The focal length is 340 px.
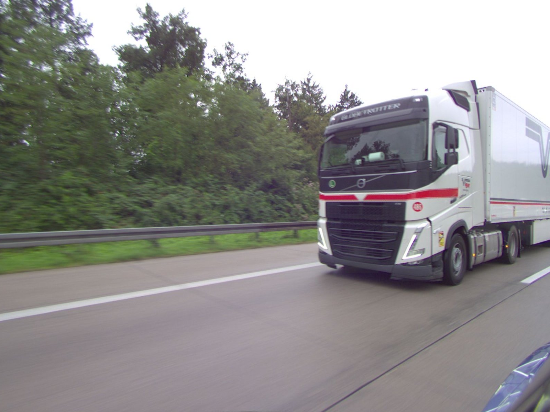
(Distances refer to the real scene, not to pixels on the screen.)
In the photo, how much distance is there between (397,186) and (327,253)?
2.08 meters

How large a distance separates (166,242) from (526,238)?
1148 cm

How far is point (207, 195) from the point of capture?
16.1 metres

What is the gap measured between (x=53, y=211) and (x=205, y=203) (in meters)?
6.20

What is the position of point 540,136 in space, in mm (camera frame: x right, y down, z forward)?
(7841, -1977, 10695)

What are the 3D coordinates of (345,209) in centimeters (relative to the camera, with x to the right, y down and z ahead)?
(144, 7, 715)

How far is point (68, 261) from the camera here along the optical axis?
300 inches

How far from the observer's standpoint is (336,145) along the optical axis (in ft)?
25.6

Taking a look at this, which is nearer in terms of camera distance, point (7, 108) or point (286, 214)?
point (7, 108)

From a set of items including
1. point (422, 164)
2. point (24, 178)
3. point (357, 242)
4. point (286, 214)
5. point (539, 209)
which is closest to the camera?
point (422, 164)

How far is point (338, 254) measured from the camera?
23.9 feet

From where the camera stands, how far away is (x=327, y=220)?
752 cm

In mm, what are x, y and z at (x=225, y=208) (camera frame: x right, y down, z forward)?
(-2356, 101, 16020)

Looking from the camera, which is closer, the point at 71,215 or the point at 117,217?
the point at 71,215

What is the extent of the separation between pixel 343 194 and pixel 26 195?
1087 centimetres

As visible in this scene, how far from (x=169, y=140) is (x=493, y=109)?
14107 mm

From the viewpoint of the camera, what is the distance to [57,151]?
573 inches

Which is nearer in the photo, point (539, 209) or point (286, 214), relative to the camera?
point (539, 209)

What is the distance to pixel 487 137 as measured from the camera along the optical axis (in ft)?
26.0

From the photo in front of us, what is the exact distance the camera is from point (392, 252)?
20.9 ft

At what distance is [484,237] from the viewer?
778 centimetres

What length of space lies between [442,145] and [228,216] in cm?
1042

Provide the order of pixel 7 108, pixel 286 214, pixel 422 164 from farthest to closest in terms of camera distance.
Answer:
pixel 286 214 > pixel 7 108 > pixel 422 164
